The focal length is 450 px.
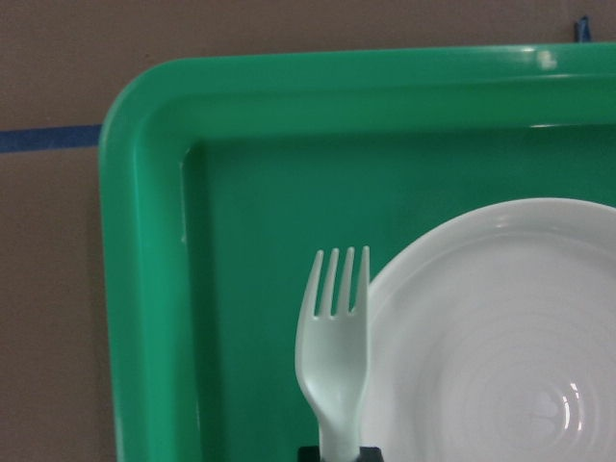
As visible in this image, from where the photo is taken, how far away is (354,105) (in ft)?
0.589

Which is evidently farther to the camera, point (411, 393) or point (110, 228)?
point (411, 393)

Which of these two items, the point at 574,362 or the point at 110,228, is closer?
the point at 110,228

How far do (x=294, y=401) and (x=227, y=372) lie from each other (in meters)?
0.032

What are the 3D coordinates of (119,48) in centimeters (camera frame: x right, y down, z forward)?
(-8.6, -8.4, 20.3)

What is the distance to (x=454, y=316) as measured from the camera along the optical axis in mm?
193

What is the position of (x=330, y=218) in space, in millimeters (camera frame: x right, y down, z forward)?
(10, -7, 200)

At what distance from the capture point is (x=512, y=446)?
0.191 metres

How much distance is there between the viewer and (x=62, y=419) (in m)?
0.200

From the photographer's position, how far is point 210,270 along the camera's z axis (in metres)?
0.197

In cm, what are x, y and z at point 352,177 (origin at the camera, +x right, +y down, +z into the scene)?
(2.0, -2.5, 20.0)

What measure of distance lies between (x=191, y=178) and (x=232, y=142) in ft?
0.079

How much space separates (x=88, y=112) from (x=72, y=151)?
0.019 m

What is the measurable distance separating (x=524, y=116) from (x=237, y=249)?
13.8cm

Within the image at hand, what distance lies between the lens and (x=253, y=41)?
0.203 m

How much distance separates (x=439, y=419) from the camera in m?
0.192

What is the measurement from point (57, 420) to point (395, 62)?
0.689 ft

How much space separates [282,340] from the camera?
198 millimetres

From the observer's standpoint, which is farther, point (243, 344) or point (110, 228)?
point (243, 344)

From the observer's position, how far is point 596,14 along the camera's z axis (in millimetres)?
205

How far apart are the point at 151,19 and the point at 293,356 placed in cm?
16.5
